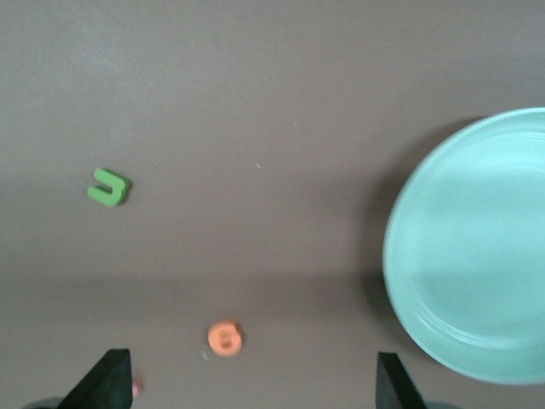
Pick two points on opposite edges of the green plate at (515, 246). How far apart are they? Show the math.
True size ≈ 19.7 cm
Opposite edges: (505, 113), (505, 384)
Apparent size = 384 - 113 = 271 px
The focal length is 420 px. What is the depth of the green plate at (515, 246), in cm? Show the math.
Distance = focal length × true size / apparent size = 420 × 19.7 / 271 = 30.5 cm
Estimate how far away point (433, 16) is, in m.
0.281
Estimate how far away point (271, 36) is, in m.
0.287
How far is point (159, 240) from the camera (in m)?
0.319
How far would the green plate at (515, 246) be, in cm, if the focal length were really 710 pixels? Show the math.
Distance = focal length × true size / apparent size = 710 × 19.7 / 271 = 51.6 cm
